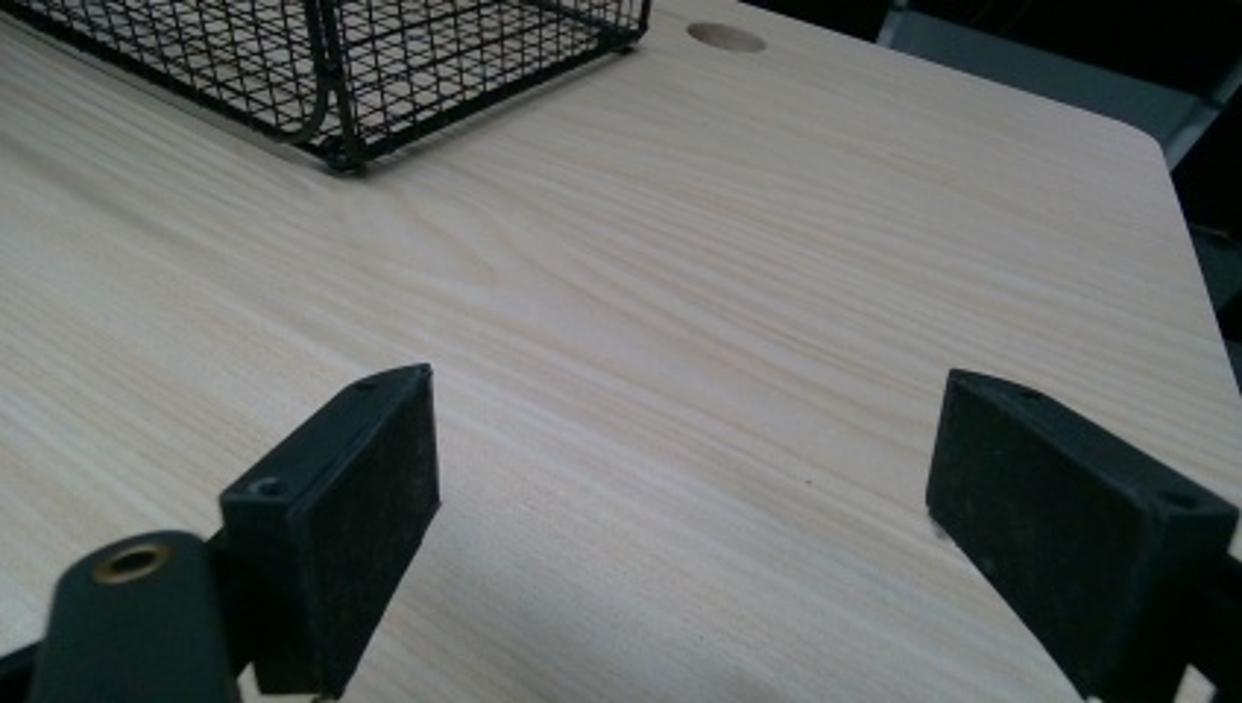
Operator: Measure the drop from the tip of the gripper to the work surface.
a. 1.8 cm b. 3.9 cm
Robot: b
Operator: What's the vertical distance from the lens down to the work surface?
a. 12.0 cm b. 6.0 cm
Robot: a
